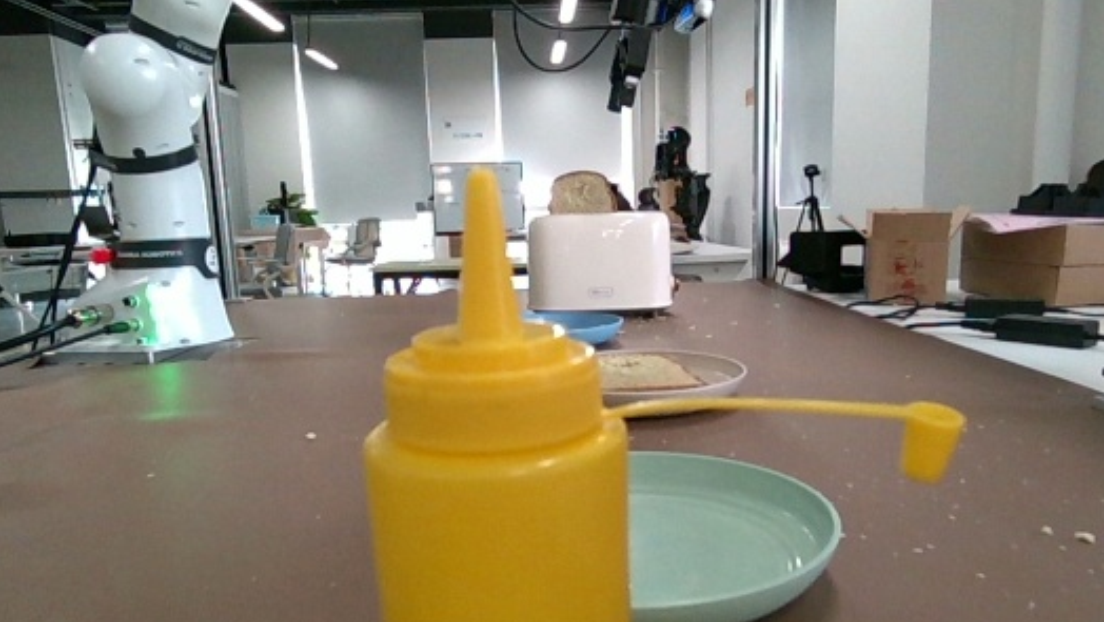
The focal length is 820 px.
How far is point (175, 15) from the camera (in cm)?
102.6
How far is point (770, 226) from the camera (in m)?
1.75
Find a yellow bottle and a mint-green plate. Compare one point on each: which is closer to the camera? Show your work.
Yellow bottle: pixel (496, 456), depth ≈ 13.1 cm
Mint-green plate: pixel (730, 536), depth ≈ 40.8 cm
Comparison: 13.1 < 40.8
Closer to the camera: yellow bottle
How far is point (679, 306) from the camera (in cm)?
142.5
